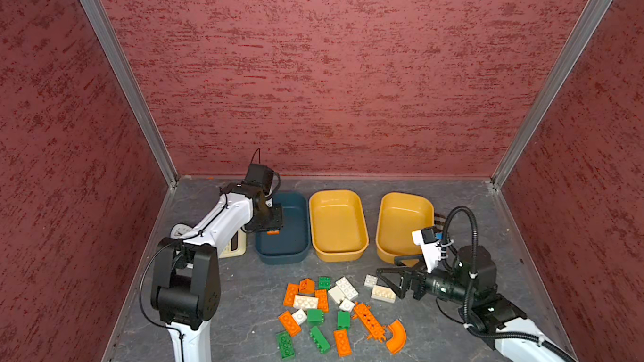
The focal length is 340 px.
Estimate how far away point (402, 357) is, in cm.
84.9
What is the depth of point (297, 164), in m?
1.251
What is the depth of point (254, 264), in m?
1.013
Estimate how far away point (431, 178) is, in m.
1.268
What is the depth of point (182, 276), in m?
0.559
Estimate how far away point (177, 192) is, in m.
1.199
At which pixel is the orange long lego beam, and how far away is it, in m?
(363, 313), 0.904 m
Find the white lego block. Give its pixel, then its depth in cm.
(335, 292), 94.4 cm
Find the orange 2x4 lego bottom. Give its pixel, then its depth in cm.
(343, 347), 85.2 cm
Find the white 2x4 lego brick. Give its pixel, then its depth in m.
(343, 288), 0.948 m
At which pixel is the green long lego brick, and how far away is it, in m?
(320, 340), 0.846 m
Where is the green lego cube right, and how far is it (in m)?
(343, 319), 0.879 m
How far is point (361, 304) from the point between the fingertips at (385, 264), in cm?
18.8
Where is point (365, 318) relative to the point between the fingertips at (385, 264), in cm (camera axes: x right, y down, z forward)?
-3.4, 15.8, 10.8
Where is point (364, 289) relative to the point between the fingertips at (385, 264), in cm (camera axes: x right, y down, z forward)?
-2.7, 9.7, 17.2
